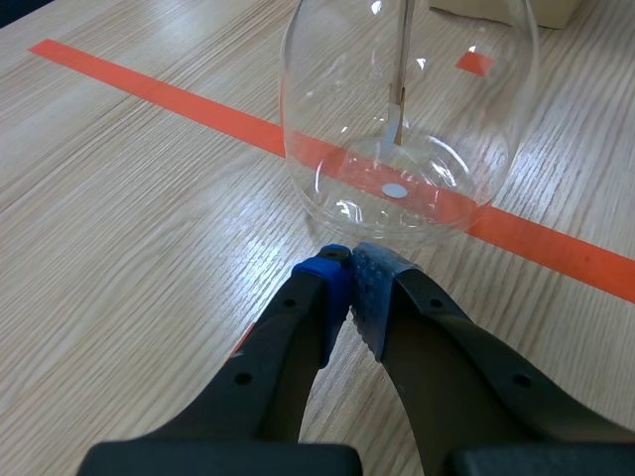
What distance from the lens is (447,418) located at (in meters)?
0.099

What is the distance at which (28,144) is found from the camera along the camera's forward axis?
0.244m

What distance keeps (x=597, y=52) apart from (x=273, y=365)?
10.75 inches

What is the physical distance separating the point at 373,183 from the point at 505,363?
0.121 metres

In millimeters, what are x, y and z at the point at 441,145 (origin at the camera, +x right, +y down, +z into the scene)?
(63, -53, 203)

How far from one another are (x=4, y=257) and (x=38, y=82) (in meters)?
0.164

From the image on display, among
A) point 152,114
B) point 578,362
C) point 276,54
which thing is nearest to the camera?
point 578,362

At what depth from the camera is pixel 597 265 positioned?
0.512 feet

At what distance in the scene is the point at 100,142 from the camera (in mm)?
236

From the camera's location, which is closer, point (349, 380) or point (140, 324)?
point (349, 380)

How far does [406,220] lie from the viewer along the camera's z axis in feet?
0.586

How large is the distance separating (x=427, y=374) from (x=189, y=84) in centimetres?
24.2

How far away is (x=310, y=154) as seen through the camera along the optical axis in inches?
8.26

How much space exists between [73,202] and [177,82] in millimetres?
109

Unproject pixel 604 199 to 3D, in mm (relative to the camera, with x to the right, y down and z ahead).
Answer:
(128, -21, 173)

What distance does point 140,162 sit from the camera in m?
0.222

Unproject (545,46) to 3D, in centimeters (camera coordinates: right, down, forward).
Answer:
(14.2, -12.7, 24.4)

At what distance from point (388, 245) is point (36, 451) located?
15.6 cm

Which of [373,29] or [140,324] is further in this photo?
[373,29]

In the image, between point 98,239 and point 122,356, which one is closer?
point 122,356

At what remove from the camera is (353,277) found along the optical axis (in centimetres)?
14.7

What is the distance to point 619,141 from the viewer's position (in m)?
0.192

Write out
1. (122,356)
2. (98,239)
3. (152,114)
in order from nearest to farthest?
1. (122,356)
2. (98,239)
3. (152,114)
